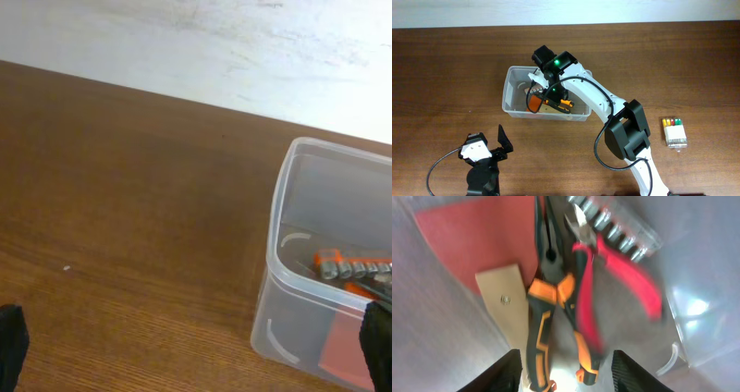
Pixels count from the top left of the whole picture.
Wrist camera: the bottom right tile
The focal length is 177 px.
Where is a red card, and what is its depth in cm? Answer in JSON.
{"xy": [473, 245], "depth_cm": 13.6}
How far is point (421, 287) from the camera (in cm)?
15.7
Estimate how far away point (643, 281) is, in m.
0.141
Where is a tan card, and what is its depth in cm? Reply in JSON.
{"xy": [509, 299], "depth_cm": 13.9}
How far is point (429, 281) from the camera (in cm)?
15.6
